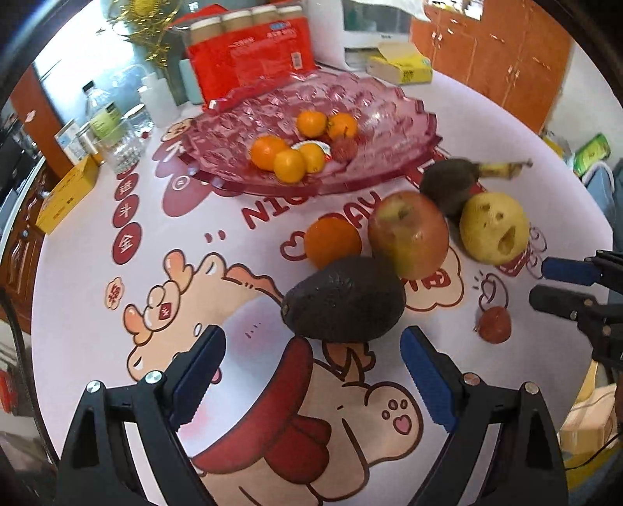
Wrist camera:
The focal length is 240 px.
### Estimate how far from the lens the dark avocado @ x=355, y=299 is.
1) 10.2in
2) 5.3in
2

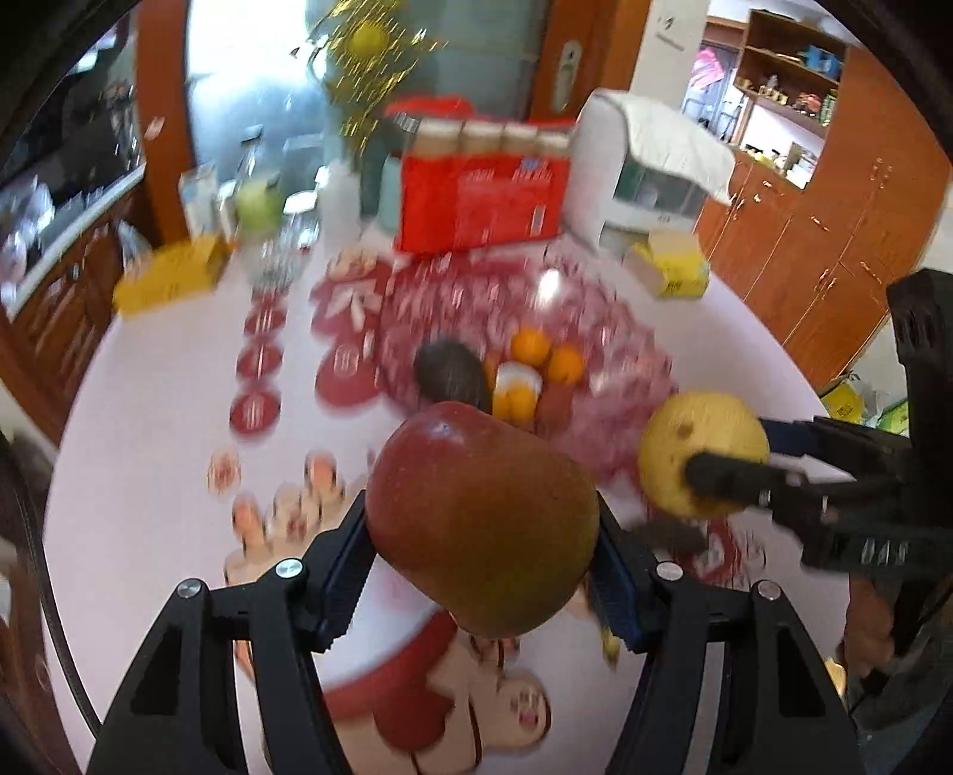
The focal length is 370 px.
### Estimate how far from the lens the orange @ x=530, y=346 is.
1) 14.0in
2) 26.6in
1

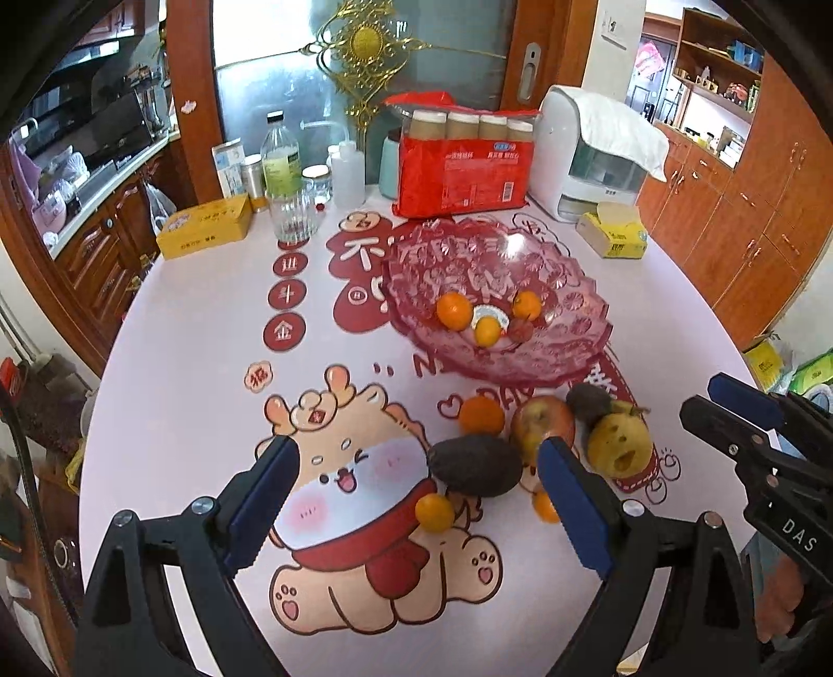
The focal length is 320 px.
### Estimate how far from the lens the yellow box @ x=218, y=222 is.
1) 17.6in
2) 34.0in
1

